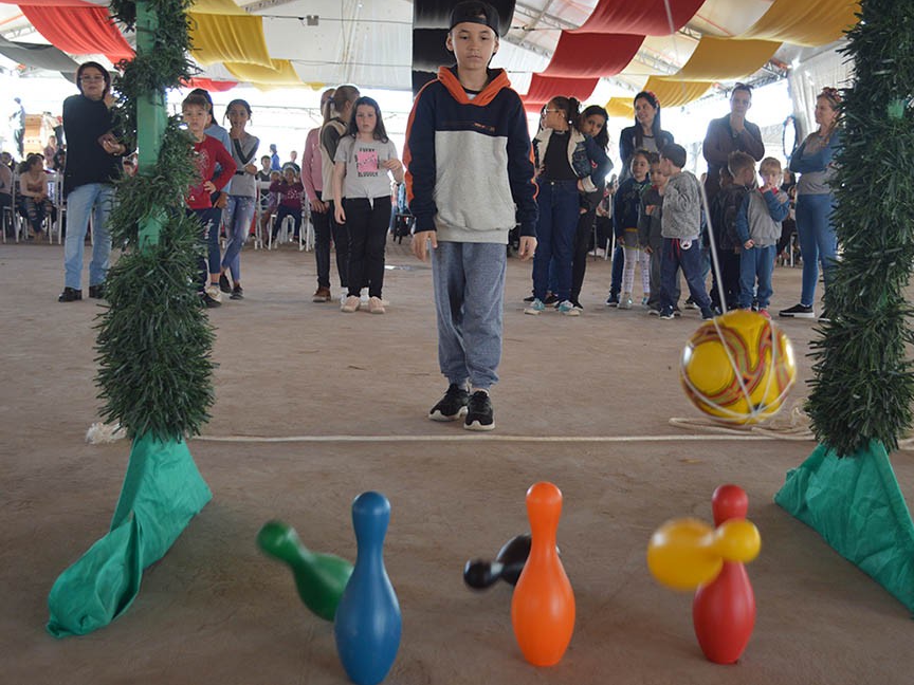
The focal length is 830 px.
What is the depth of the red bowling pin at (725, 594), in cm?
161.7
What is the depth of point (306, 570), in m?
1.682
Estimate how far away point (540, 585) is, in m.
1.619
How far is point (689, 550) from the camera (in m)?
1.455
